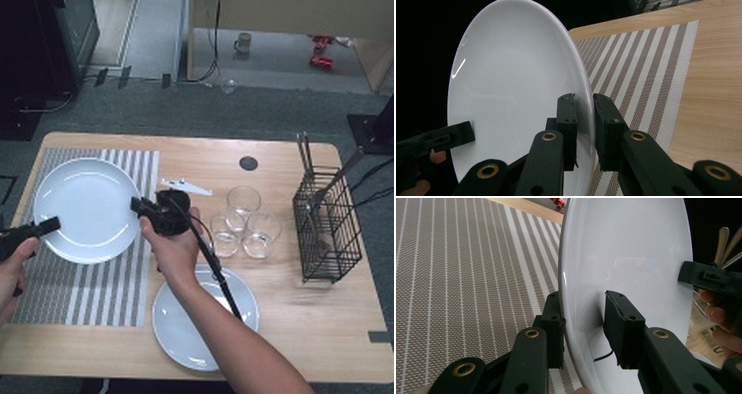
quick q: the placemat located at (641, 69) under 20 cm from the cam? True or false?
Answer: false
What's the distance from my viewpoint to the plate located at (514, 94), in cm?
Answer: The distance from the camera to the plate located at (514, 94) comes out to 16.4 cm.
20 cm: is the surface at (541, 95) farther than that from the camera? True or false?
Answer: false
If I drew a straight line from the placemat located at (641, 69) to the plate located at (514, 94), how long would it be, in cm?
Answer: From the placemat located at (641, 69) to the plate located at (514, 94) it is 19.8 cm.
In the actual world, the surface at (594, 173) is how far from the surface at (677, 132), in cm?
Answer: The vector from the surface at (594, 173) to the surface at (677, 132) has a length of 10.3 cm.
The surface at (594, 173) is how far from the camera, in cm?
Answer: The depth at the surface at (594, 173) is 21.1 cm.
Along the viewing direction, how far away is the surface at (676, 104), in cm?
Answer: In camera coordinates, the surface at (676, 104) has a depth of 21.1 cm.
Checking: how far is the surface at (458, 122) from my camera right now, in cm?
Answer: The image puts the surface at (458, 122) at a depth of 20.2 cm.
